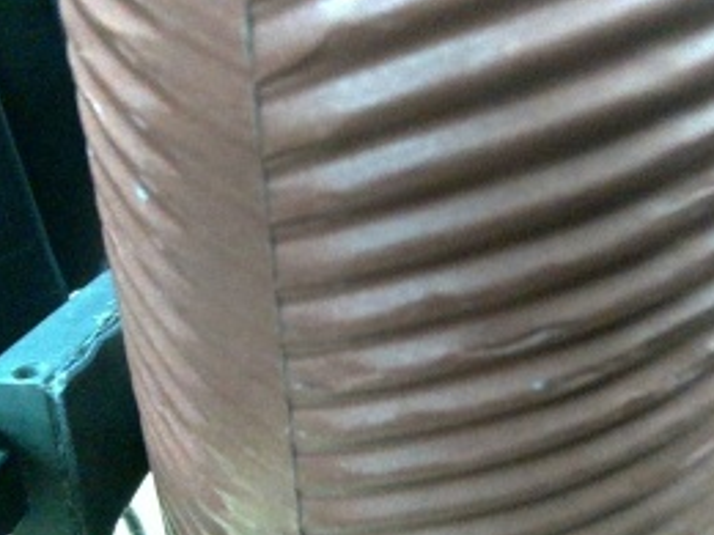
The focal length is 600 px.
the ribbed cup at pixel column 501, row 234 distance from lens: 0.04 metres.
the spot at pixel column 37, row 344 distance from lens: 0.07 metres.
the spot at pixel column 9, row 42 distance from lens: 1.06 metres.
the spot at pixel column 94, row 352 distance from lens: 0.07 metres.
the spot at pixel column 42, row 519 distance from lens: 0.07 metres.
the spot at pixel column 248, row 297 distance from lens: 0.05 metres.
